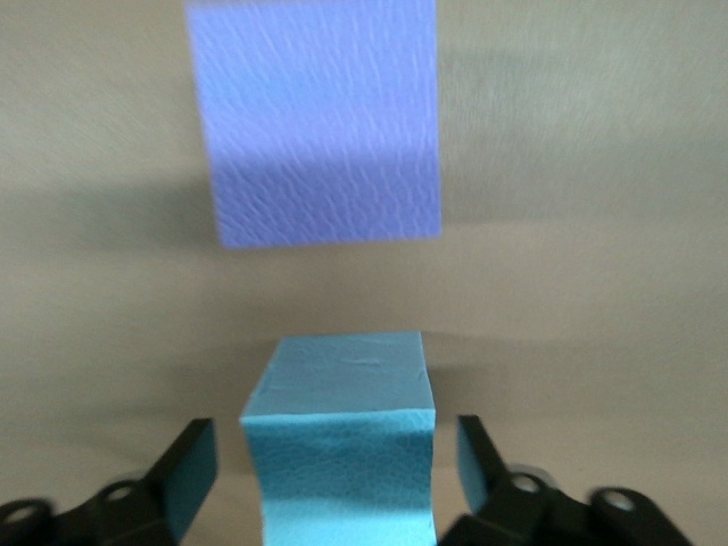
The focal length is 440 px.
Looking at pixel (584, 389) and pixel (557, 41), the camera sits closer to pixel (557, 41).
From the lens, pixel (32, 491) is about 8.3 in away.
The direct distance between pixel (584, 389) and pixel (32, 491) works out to 10.3 in.
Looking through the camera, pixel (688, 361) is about 7.2 in away.
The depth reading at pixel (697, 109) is 6.3 in.
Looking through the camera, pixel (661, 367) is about 7.3 in away.
